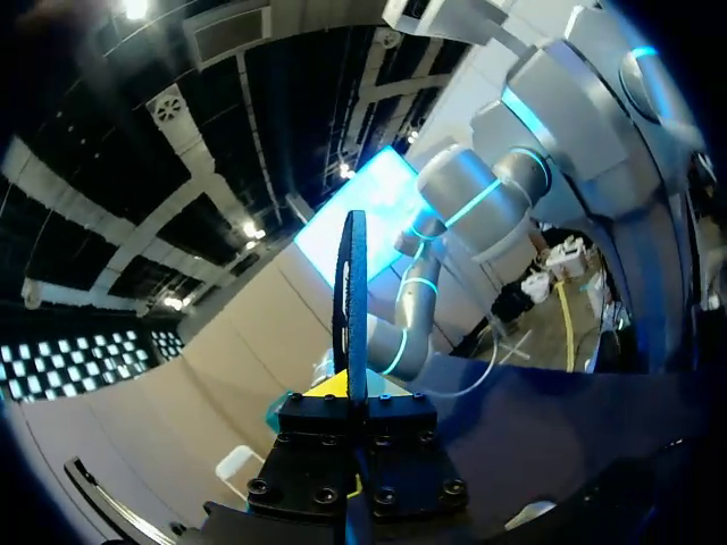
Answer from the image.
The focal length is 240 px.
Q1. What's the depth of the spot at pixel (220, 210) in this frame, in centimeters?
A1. Its depth is about 444 centimeters.

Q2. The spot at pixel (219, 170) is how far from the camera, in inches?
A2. About 146 inches.

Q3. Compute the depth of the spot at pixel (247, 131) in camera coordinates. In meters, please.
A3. The depth is 3.43 meters.

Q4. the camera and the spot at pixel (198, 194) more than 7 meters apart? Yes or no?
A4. No

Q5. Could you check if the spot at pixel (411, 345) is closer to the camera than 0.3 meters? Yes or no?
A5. No

